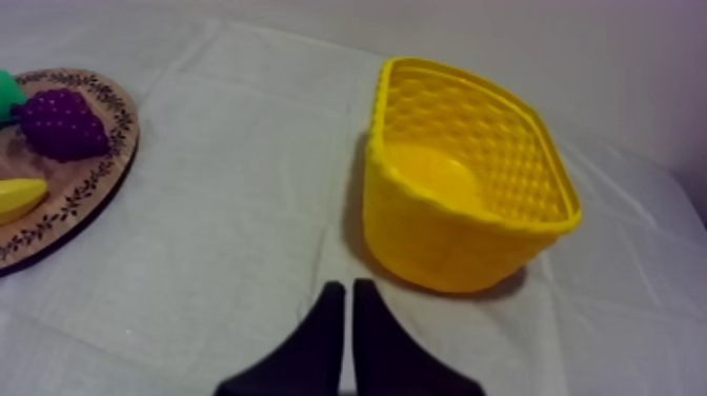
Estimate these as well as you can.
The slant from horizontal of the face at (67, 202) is 7 degrees.
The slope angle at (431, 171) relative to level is 1 degree.
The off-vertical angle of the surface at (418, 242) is 7 degrees.
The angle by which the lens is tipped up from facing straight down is 46 degrees.
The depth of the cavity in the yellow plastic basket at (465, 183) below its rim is 103 mm.
